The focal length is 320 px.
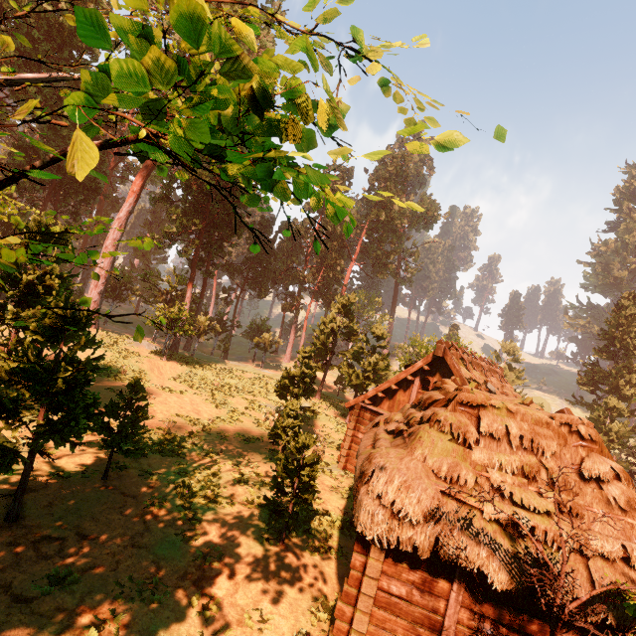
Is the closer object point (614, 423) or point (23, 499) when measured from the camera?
point (23, 499)

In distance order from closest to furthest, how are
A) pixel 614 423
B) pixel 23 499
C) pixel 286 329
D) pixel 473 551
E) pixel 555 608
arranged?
pixel 555 608 → pixel 473 551 → pixel 23 499 → pixel 614 423 → pixel 286 329

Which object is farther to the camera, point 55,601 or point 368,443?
point 368,443

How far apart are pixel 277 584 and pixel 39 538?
6.44 m

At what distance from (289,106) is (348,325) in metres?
29.5

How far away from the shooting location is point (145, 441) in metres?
15.1

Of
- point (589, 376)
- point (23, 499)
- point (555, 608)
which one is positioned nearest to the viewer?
point (555, 608)

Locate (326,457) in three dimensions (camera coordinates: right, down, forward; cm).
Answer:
(51, 838, 1908)

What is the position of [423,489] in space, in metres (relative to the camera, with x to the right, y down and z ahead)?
(2.21, 3.58, 6.64)

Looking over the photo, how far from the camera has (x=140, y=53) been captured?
306cm

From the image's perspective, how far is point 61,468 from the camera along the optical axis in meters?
11.4

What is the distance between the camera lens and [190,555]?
30.4 ft

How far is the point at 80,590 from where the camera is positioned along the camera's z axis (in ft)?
24.1

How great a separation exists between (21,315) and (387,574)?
1575cm

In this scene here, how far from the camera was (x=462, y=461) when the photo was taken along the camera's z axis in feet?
24.0

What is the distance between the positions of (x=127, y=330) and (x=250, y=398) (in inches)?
1101

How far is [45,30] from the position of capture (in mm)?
30047

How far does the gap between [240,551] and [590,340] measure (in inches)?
3904

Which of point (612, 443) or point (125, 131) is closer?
point (612, 443)

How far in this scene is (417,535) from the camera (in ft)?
20.8

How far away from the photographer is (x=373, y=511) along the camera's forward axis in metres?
6.74

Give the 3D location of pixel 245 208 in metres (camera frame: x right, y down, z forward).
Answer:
(-10.85, -16.53, 47.88)

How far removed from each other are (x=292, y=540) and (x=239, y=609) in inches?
125
